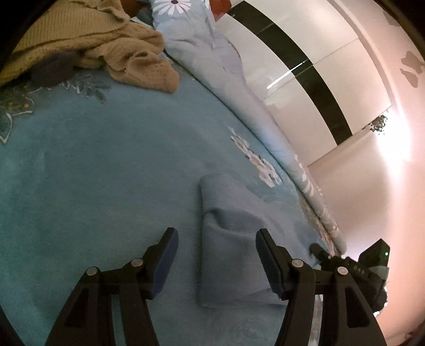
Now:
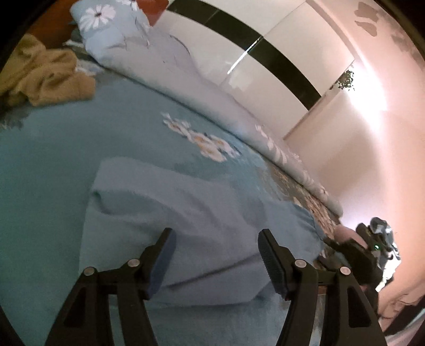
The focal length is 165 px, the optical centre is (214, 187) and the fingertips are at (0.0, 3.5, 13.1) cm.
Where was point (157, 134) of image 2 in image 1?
[230, 151]
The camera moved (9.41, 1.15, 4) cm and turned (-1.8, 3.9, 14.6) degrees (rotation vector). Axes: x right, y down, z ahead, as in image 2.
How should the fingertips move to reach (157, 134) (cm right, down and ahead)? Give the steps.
In image 1: (230, 151)
Lens distortion: too large to triangulate
Depth ≈ 27.9 cm
Right of the camera ≈ -10.5 cm
Down from the camera ≈ -9.6 cm
Offset = (right, down, depth) - fingertips = (-10.5, -9.6, 27.9) - (0.0, 3.5, 13.1) = (-10.5, -13.1, 14.8) cm
Between the fingers? no
